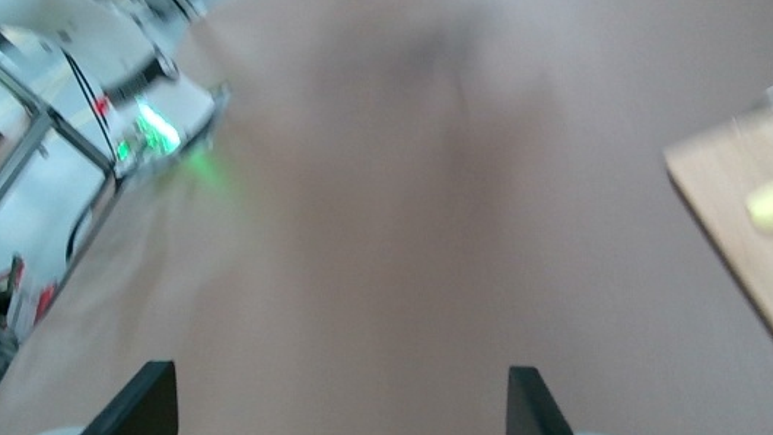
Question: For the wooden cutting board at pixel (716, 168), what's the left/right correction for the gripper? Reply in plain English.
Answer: I need to move sideways to line up with the wooden cutting board at pixel (716, 168), and the move is 27.8 centimetres right.

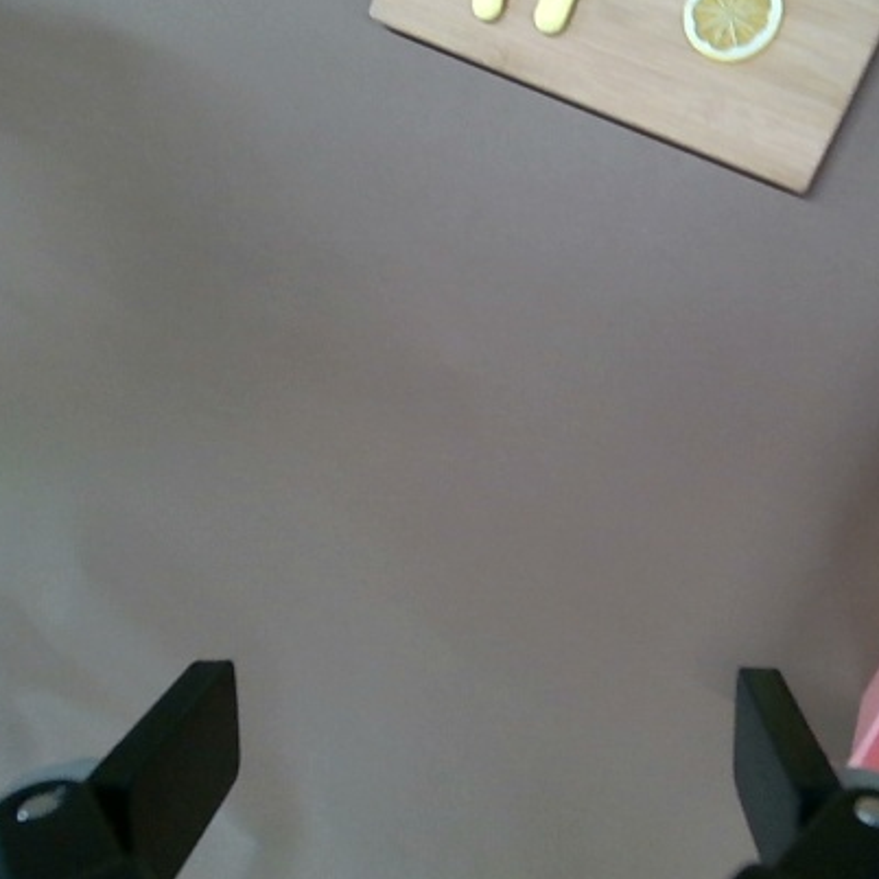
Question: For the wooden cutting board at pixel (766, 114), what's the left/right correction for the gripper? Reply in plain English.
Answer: I need to move sideways to line up with the wooden cutting board at pixel (766, 114), and the move is 14.6 centimetres right.

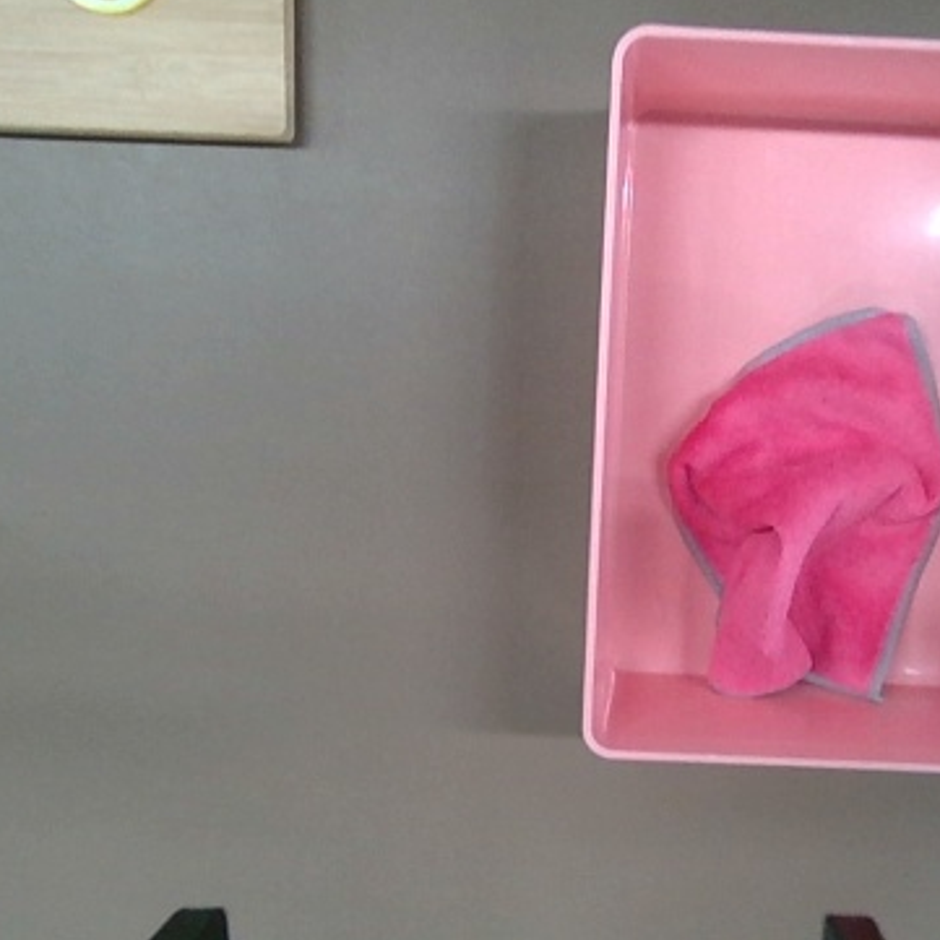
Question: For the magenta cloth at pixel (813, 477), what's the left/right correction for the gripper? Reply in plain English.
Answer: I need to move sideways to line up with the magenta cloth at pixel (813, 477), and the move is 12.6 centimetres right.

